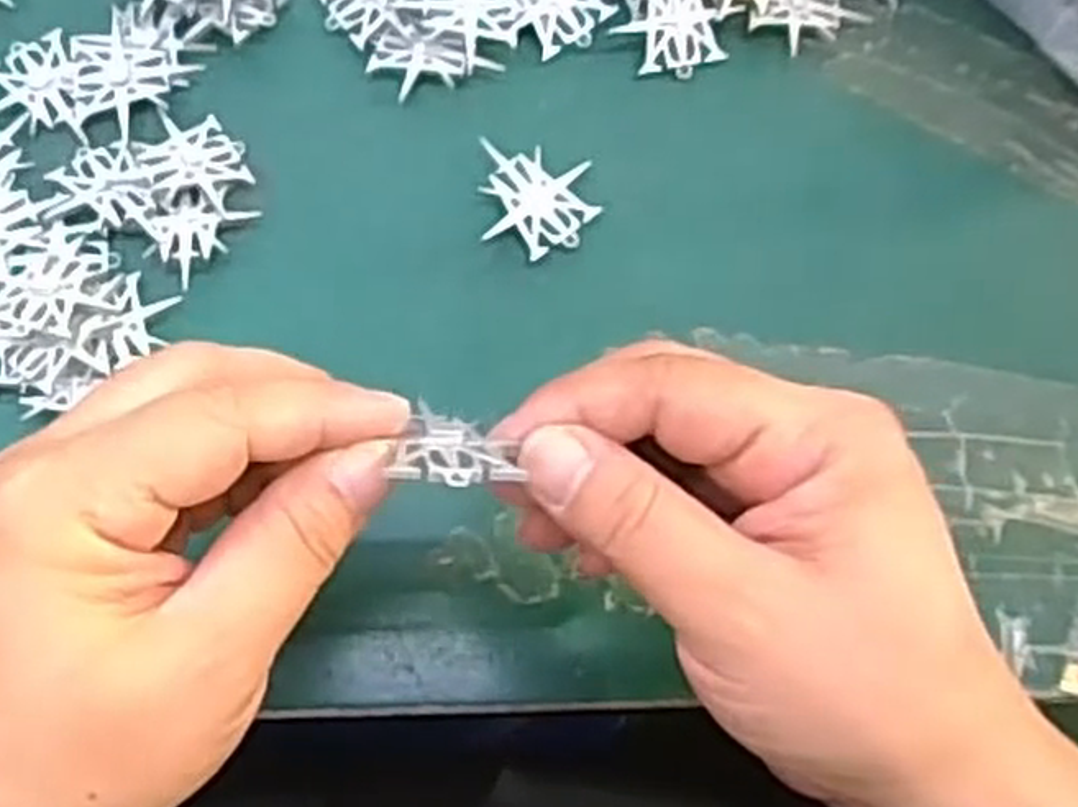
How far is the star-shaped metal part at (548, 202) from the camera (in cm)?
36.1
